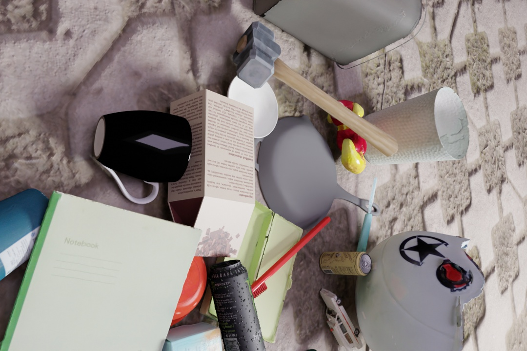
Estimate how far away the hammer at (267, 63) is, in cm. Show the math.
Opposite edges: (246, 29), (391, 156)
True size across the line of sight ≈ 30.9 cm
Size in pixels = √((391 - 246)² + (156 - 29)²) = 193 px
Focal length ≈ 450 px
Distance from the camera = focal length × true size / size in pixels = 450 × 30.9 / 193 = 72.0 cm
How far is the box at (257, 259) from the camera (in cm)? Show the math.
Opposite edges: (301, 228), (264, 341)
True size across the line of sight ≈ 17.6 cm
Size in pixels = √((301 - 264)² + (341 - 228)²) = 119 px
Distance from the camera = focal length × true size / size in pixels = 450 × 17.6 / 119 = 66.6 cm
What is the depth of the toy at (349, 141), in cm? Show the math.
Opposite edges: (345, 99), (350, 172)
True size across the line of sight ≈ 13.2 cm
Size in pixels = √((350 - 345)² + (172 - 99)²) = 73 px
Distance from the camera = focal length × true size / size in pixels = 450 × 13.2 / 73 = 81.4 cm
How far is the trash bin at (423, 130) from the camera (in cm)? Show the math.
Opposite edges: (364, 118), (467, 118)
True size across the line of sight ≈ 19.6 cm
Size in pixels = 467 - 364 = 103 px
Distance from the camera = focal length × true size / size in pixels = 450 × 19.6 / 103 = 85.6 cm
